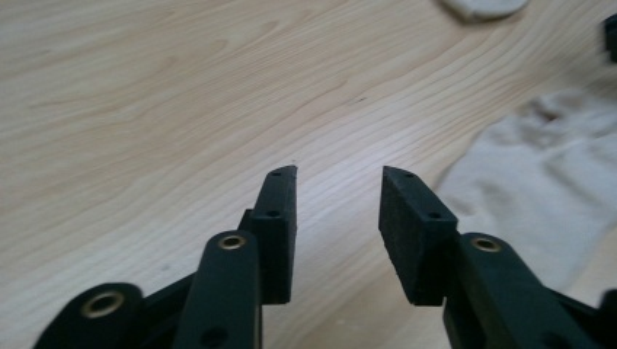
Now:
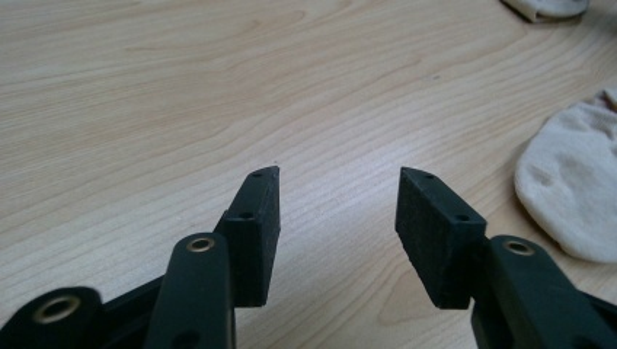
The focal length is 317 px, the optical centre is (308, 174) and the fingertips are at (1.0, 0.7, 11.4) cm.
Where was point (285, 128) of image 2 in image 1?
[191, 180]
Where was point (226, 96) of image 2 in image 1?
[131, 149]
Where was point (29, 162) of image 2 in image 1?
out of view
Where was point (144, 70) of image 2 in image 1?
[44, 128]
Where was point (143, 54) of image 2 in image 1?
[45, 109]
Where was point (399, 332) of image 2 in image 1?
out of view
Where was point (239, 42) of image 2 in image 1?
[152, 85]
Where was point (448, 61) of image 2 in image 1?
[376, 80]
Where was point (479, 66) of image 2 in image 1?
[409, 80]
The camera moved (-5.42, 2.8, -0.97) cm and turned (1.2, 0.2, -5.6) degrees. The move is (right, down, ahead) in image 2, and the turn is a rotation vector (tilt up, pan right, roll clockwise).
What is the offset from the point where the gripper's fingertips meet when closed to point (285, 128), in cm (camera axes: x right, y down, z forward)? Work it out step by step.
Same point in image 1: (191, 180)
Lens distortion: small
Corrected for the turn = (191, 180) rotated by (-1.2, -0.2, 5.6) degrees = (189, 175)
Parallax in x = 189 - 285 = -96 px
Pixels from centre = 189 - 308 = -119 px
Depth = (focal length * move right - pixels from centre * move ahead) / parallax = (317 * (-5.42) - (-119) * (-0.97)) / (-96) = (-1718.14 - 115.43) / (-96) = -1833.57 / (-96) = 19.1 cm
Right of the camera = (x - centre x) * depth / focal length = (285 - 308) * 19.1 / 317 = -1.4 cm
Down from the camera = (y - centre y) * depth / focal length = (128 - 174) * 19.1 / 317 = -2.8 cm
From the fingertips = (right, down, depth) - fingertips = (-1.4, -2.8, 19.1) - (1.0, 0.7, 11.4) = (-2.4, -3.5, 7.7) cm
Is that point where the fingertips would close? no
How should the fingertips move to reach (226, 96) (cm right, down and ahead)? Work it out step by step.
Same point in image 1: (131, 149)
Lens distortion: small
Corrected for the turn = (131, 149) rotated by (-1.2, -0.2, 5.6) degrees = (133, 138)
Parallax in x = 133 - 226 = -93 px
Pixels from centre = 133 - 308 = -175 px
Depth = (focal length * move right - pixels from centre * move ahead) / parallax = (317 * (-5.42) - (-175) * (-0.97)) / (-93) = (-1718.14 - 169.75) / (-93) = -1887.89 / (-93) = 20.3 cm
Right of the camera = (x - centre x) * depth / focal length = (226 - 308) * 20.3 / 317 = -5.3 cm
Down from the camera = (y - centre y) * depth / focal length = (96 - 174) * 20.3 / 317 = -5.0 cm
From the fingertips = (right, down, depth) - fingertips = (-5.3, -5.0, 20.3) - (1.0, 0.7, 11.4) = (-6.3, -5.7, 8.9) cm
Is that point where the fingertips would close? no
